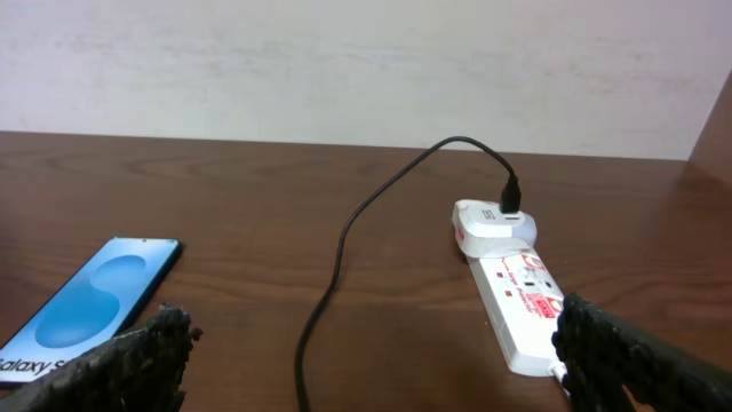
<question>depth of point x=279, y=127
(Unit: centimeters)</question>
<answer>Looks like 59.9 cm.</answer>
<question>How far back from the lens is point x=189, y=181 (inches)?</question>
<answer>Roughly 19.4 in.</answer>
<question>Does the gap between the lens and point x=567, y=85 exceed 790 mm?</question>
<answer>No.</answer>
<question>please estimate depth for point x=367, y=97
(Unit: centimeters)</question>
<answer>Estimated at 57.1 cm.</answer>
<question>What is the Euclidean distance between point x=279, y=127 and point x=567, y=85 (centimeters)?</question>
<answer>roughly 44.9 cm</answer>
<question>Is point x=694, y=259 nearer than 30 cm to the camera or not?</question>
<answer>No.</answer>
